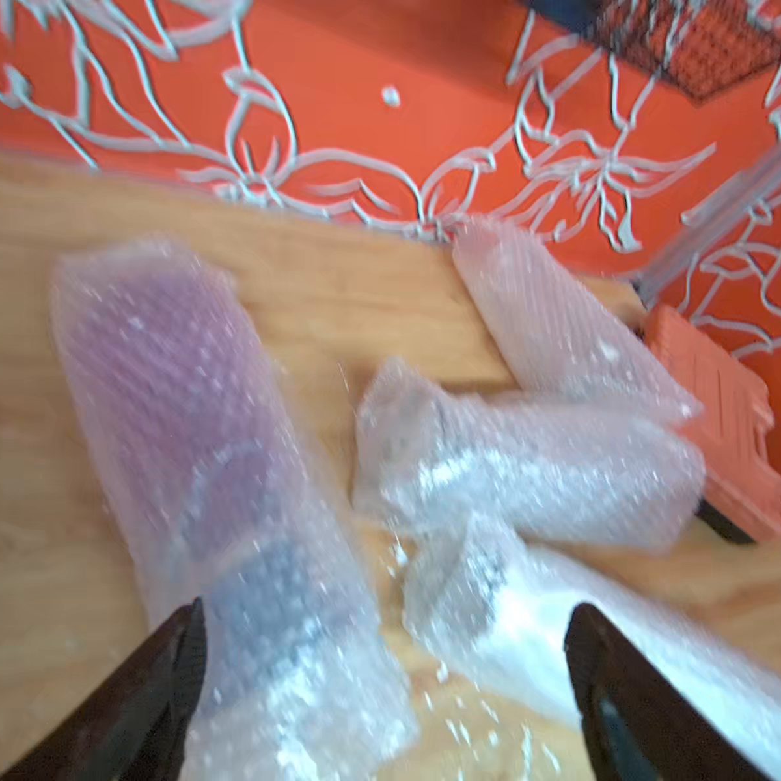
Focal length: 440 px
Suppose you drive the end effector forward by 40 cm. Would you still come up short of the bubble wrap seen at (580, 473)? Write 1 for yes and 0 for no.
0
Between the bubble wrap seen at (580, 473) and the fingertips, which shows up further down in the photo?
the fingertips
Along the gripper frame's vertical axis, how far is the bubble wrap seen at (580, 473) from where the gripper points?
down 11.1 cm
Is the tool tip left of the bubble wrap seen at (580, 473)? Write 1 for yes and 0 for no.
1
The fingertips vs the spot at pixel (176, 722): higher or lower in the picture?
higher
